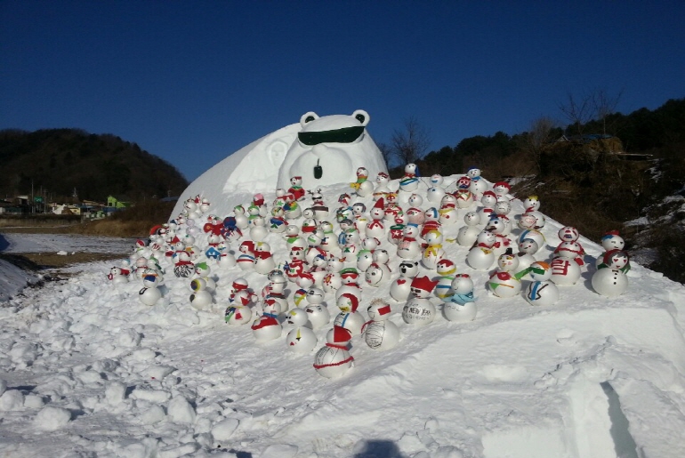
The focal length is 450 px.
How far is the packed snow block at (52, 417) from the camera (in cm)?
446.9
